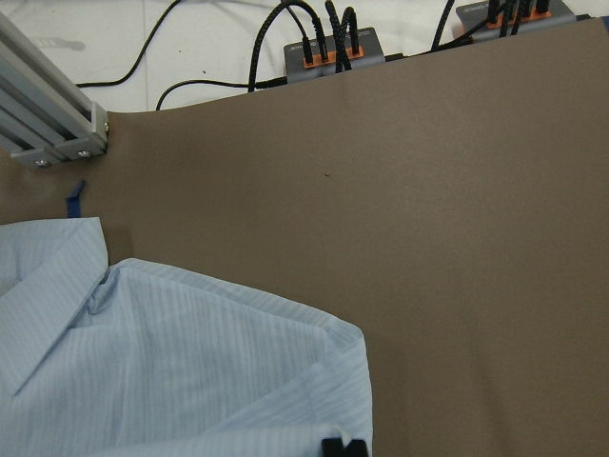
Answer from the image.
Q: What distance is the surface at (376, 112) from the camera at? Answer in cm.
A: 31.2 centimetres
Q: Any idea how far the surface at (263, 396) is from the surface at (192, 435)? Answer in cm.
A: 4.7 centimetres
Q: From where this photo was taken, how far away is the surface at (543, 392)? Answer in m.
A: 0.244 metres
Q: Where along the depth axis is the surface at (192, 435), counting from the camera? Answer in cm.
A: 25.9 centimetres
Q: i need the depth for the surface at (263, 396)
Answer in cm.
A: 26.0 centimetres
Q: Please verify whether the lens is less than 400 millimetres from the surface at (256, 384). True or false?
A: True
